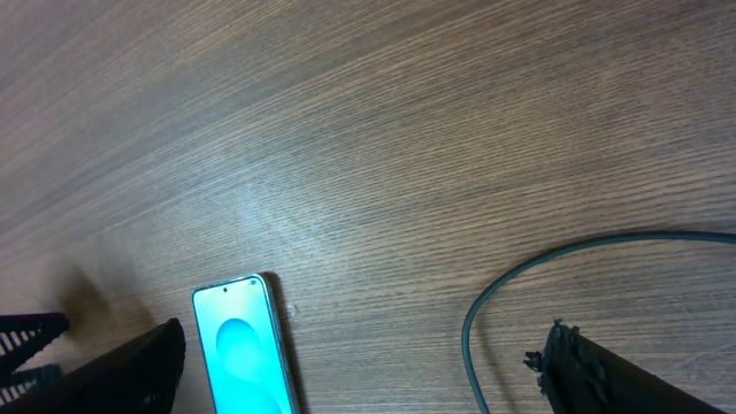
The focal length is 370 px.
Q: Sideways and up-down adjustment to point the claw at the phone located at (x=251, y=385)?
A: Left: 78 millimetres, then down: 147 millimetres.
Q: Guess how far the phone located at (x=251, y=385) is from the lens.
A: 255 millimetres.
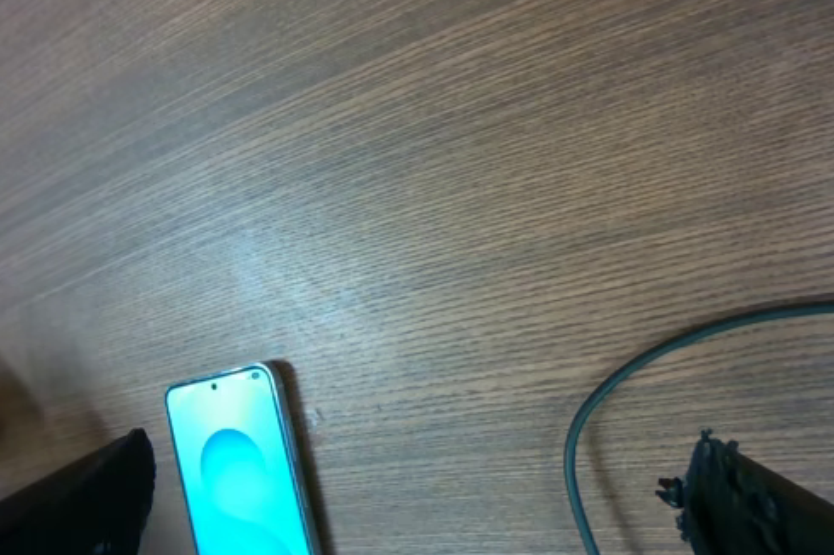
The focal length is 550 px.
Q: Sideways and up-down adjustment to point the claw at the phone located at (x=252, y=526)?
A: Left: 78 millimetres, then down: 146 millimetres.
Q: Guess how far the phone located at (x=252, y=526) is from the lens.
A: 255 millimetres.
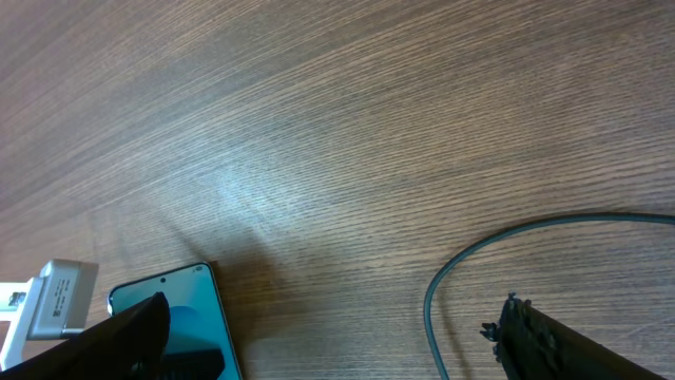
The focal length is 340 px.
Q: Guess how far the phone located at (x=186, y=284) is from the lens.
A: 246 millimetres.
